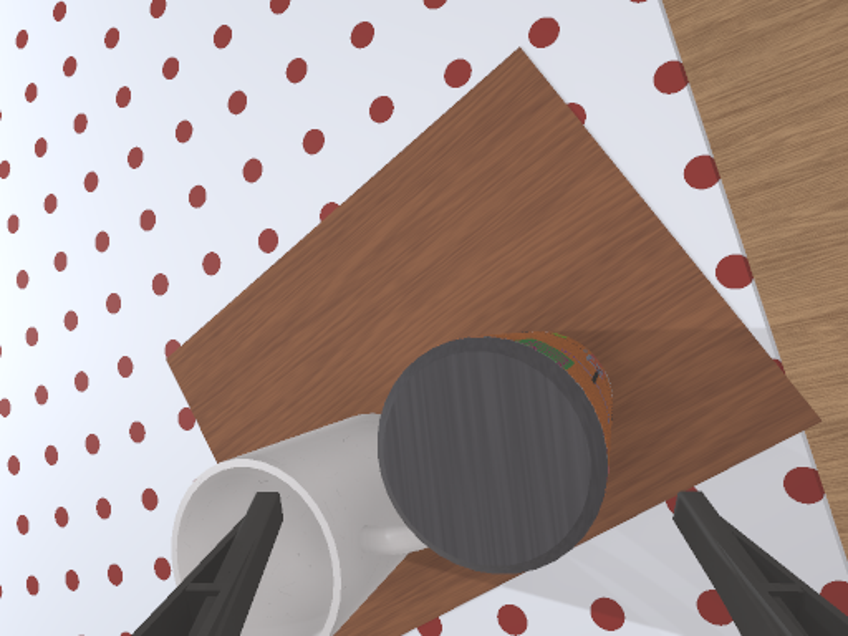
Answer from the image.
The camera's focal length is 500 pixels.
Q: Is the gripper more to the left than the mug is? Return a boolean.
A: false
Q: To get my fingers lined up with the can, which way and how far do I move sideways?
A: right by 0.8 centimetres
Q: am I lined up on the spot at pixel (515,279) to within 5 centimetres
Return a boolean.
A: true
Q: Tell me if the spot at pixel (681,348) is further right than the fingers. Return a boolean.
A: true
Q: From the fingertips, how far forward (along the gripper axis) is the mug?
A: about 10.3 centimetres
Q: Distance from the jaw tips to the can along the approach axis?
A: about 1.9 centimetres
